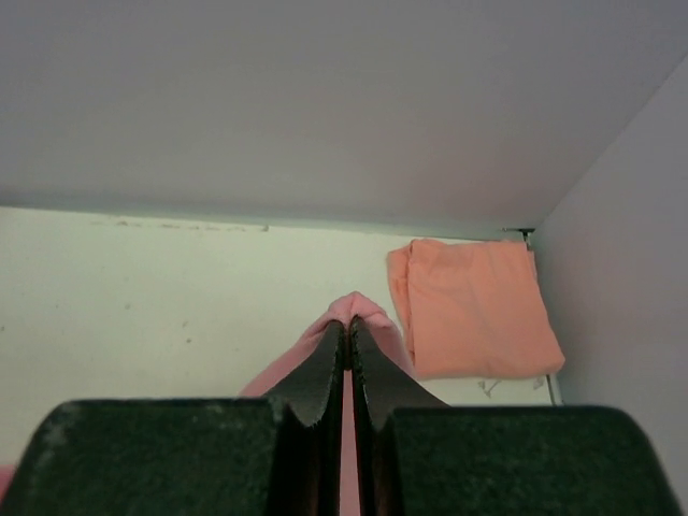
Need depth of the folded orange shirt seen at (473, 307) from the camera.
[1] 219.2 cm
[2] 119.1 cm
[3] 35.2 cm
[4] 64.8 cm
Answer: 4
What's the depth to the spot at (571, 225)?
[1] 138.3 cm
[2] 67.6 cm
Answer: 2
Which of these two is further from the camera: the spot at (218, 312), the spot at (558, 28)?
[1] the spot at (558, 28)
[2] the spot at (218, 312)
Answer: 2
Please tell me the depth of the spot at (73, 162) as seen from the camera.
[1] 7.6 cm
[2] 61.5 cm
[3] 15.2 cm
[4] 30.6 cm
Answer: 2
